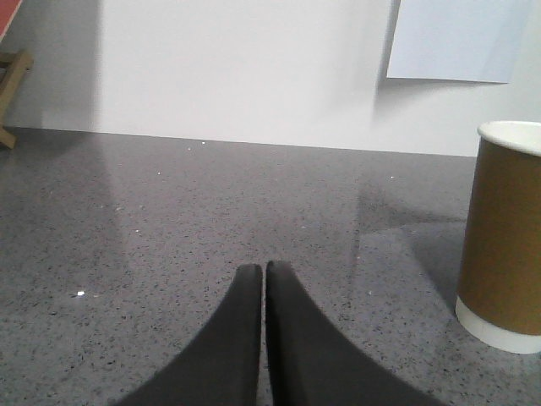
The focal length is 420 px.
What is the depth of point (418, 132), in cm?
63.6
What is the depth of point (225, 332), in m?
0.08
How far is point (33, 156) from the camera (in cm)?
55.4
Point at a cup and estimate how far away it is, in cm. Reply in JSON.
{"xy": [503, 238], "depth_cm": 25.3}
